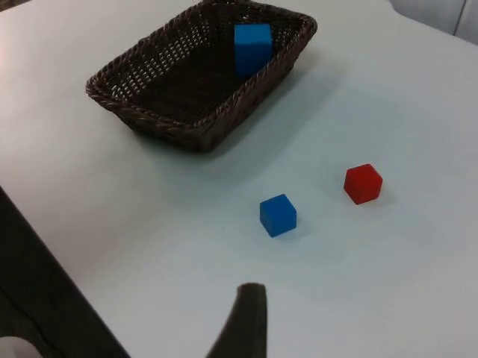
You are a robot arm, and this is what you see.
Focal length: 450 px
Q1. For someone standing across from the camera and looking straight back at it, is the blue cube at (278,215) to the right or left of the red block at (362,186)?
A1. right

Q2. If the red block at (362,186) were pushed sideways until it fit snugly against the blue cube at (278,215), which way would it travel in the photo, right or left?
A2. left

